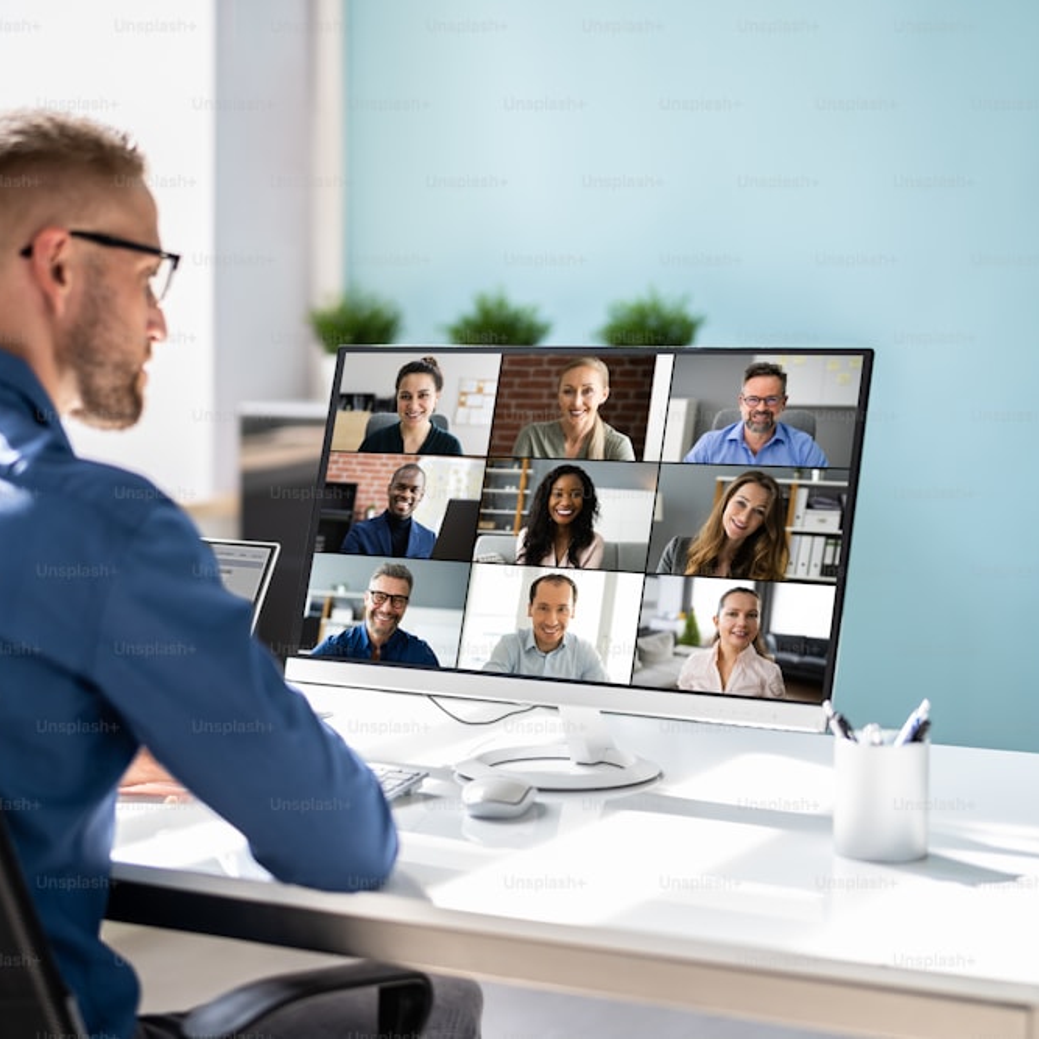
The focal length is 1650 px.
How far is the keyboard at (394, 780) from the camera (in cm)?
186.9
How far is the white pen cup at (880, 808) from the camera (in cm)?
158.0
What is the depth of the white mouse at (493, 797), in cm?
172.2
